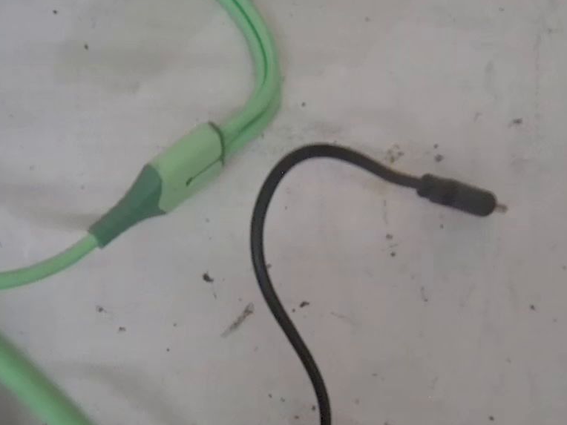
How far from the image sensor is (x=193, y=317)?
133mm

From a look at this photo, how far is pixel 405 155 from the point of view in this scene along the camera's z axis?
156mm

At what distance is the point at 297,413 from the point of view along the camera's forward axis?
126 millimetres

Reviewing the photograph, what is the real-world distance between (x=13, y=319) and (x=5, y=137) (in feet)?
0.17

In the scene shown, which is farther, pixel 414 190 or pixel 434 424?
pixel 414 190

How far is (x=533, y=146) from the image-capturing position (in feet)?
0.53

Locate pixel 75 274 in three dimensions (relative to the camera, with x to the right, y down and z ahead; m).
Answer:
(-0.058, 0.016, 0.135)

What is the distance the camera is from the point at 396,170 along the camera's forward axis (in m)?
0.15

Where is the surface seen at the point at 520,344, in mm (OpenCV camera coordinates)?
(66, 35, 138)

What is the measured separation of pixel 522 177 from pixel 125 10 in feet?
0.42

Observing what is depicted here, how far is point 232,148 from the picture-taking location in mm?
151

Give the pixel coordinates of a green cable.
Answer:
(67, 417)

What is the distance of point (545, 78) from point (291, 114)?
8.0cm

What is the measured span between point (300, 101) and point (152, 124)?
0.147ft

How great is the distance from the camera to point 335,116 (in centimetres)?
15.9

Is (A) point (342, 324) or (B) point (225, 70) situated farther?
(B) point (225, 70)

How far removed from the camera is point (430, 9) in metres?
0.17
